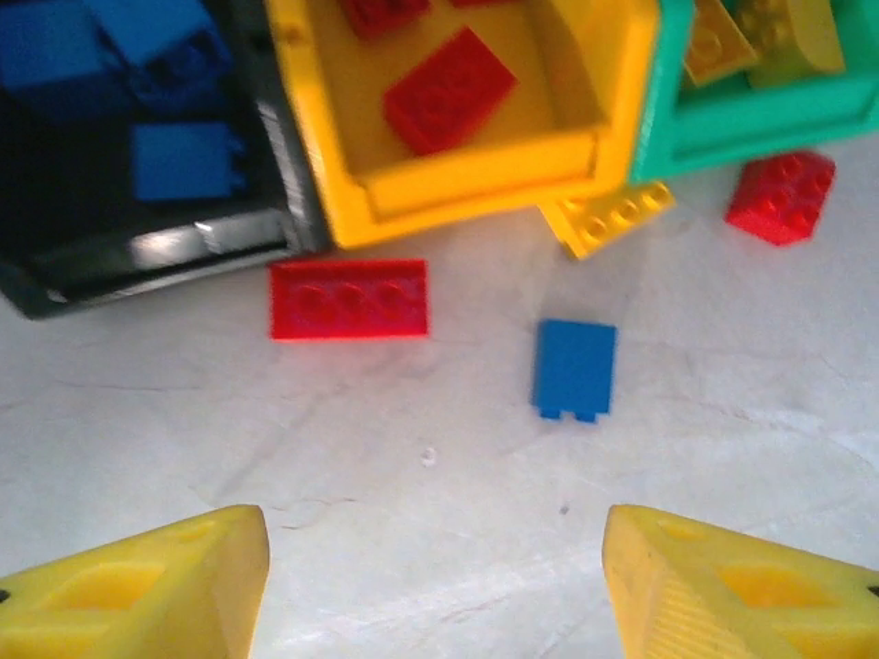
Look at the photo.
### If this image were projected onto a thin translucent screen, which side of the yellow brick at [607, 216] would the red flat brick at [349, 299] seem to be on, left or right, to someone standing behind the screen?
right

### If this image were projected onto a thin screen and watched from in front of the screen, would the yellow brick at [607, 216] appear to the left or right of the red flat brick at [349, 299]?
right

